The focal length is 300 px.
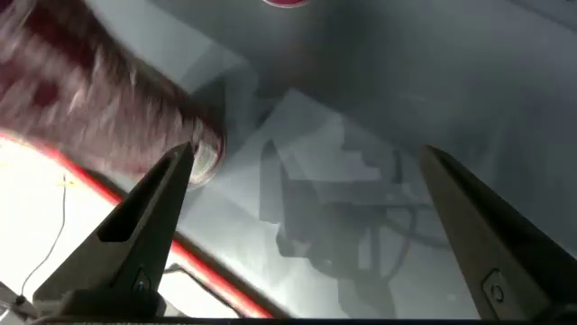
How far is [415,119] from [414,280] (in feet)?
0.40

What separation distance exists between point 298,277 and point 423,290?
8.8 cm

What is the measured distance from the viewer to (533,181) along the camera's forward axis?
219mm

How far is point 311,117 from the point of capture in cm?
23.8

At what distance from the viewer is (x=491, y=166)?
223 millimetres

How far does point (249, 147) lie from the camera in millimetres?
235

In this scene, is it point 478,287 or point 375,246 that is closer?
point 478,287

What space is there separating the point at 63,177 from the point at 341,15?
0.27 meters

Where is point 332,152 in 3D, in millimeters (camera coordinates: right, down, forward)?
(35, -7, 231)

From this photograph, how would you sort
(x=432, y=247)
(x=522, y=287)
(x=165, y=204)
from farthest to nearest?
(x=432, y=247), (x=165, y=204), (x=522, y=287)

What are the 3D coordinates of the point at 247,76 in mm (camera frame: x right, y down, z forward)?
(-33, -71, 249)

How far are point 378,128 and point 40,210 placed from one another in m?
0.28

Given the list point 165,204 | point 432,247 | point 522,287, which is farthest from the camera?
point 432,247

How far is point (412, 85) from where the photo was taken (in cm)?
24.0

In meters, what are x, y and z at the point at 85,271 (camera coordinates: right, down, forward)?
(-0.046, 0.025, 0.066)

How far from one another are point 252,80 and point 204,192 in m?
0.10

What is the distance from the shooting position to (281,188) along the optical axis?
0.23 m

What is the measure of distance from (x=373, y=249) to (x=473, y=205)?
136 mm

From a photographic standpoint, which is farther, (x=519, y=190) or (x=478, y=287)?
(x=519, y=190)

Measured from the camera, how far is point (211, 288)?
0.22 meters

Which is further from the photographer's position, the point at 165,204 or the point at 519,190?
the point at 519,190

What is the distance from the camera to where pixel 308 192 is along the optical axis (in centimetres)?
22.5

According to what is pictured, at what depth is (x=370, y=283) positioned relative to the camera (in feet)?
0.69
